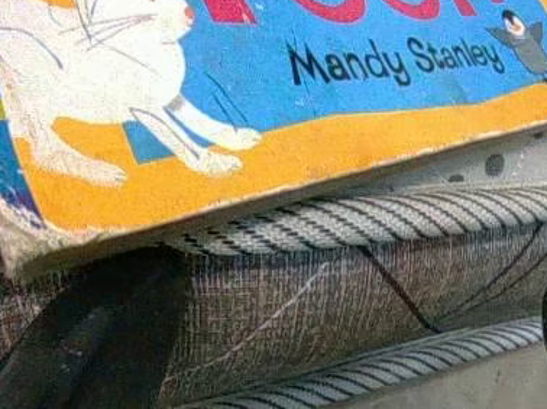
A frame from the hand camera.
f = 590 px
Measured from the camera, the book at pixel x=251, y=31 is 10.8 cm away.
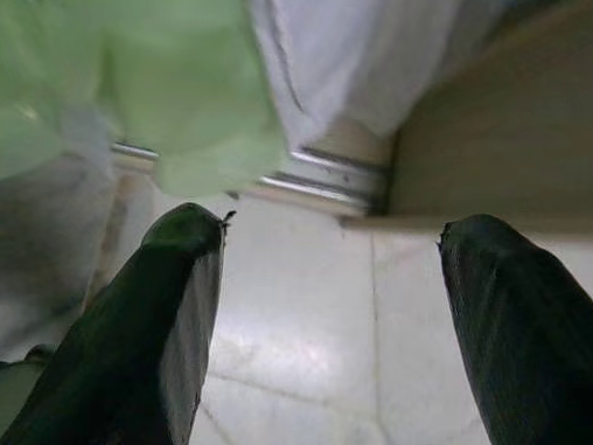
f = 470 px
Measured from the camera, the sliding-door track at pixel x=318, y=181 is 60.2 cm away.
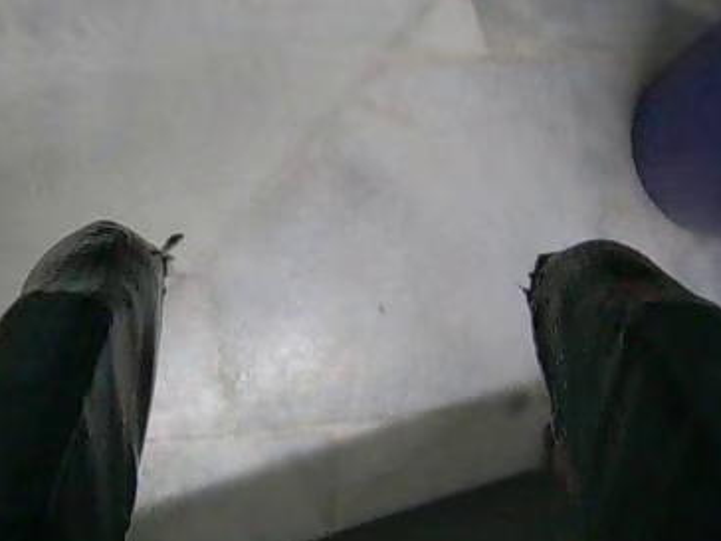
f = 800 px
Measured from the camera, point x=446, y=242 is 70.6 cm away.
